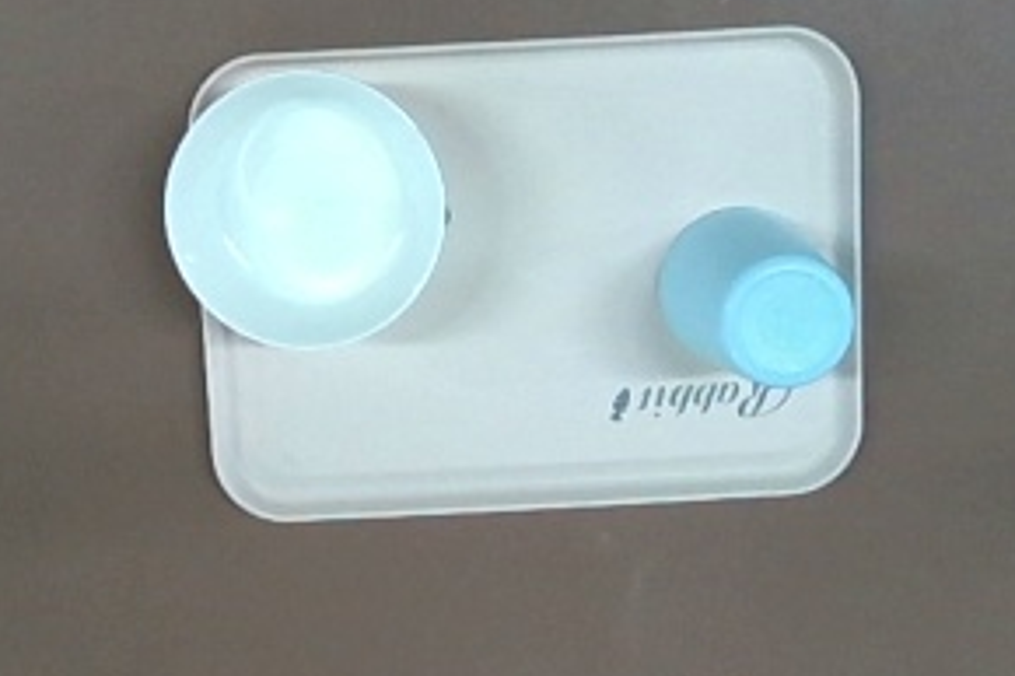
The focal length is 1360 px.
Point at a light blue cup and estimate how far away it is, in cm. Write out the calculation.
Position in the image: (754, 302)
Edges: (700, 356), (809, 247)
Size in the image = sqrt((809 - 700)^2 + (356 - 247)^2) = 154 px
Physical size ≈ 6.4 cm
Depth = focal length * physical size / size in the image = 1360 * 6.4 / 154 = 56.5 cm
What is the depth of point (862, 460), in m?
0.65
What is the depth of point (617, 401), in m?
0.64
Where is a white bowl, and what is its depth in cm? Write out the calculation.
Position in the image: (302, 187)
Edges: (304, 71), (304, 348)
Size in the image = 348 - 71 = 277 px
Physical size ≈ 12.0 cm
Depth = focal length * physical size / size in the image = 1360 * 12.0 / 277 = 58.9 cm
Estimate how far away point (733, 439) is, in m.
0.64
